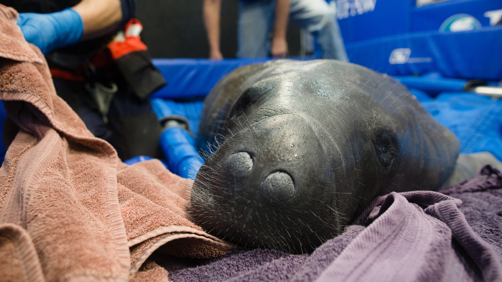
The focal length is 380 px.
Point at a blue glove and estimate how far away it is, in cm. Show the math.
Position in the image: (51, 28)
Edge pixels: (21, 29), (83, 28)
Size in the image = sqrt((83 - 21)**2 + (29 - 28)**2) = 62 px
Physical size ~ 19.0 cm
Distance from the camera = focal length * physical size / size in the image = 380 * 19.0 / 62 = 116.5 cm
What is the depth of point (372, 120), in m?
0.86
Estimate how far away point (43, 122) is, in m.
0.88
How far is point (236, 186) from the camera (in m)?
0.69
